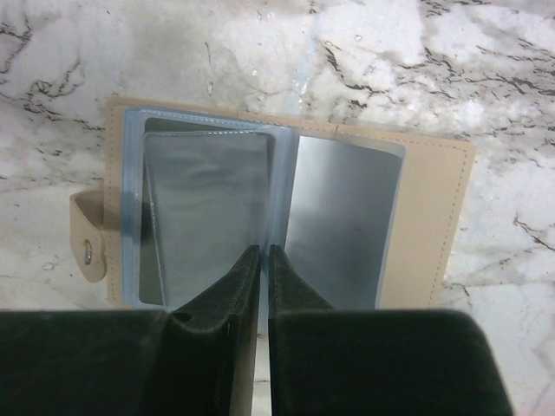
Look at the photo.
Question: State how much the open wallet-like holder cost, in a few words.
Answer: Can't tell from the photo.

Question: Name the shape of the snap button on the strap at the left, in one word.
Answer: Round

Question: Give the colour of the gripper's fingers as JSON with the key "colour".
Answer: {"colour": "black"}

Question: What is the depth value of the marble worktop at 520,52 (cm)?
Answer: 13.4

Question: distance from camera to the point at 91,300 (cm)?
Answer: 17.8

Question: Distance of the point at 62,144 from the lens (cm)?
Answer: 15.8

